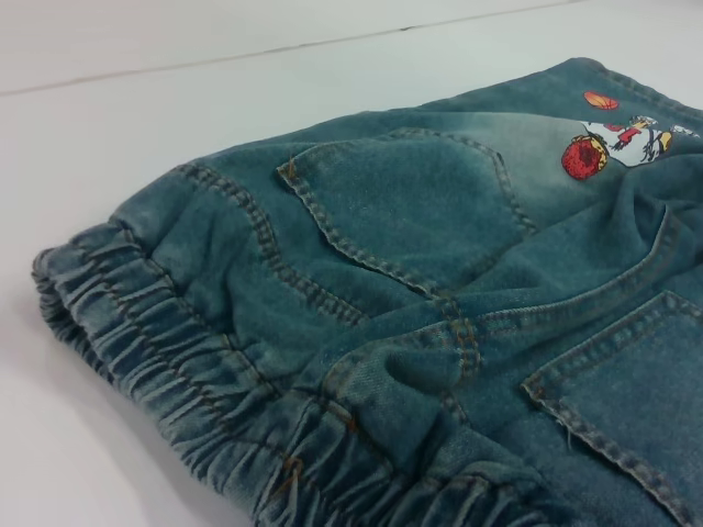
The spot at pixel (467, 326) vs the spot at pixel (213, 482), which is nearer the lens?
the spot at pixel (213, 482)

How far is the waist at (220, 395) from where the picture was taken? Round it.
~0.23 m

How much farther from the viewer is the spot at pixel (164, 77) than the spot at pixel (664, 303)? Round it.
~0.14 m

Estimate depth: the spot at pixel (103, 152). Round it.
~0.37 m

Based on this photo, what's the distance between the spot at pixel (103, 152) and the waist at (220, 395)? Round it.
~0.20 m

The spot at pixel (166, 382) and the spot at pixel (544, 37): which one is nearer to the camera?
the spot at pixel (166, 382)

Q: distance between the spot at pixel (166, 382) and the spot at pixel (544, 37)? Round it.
~0.54 m

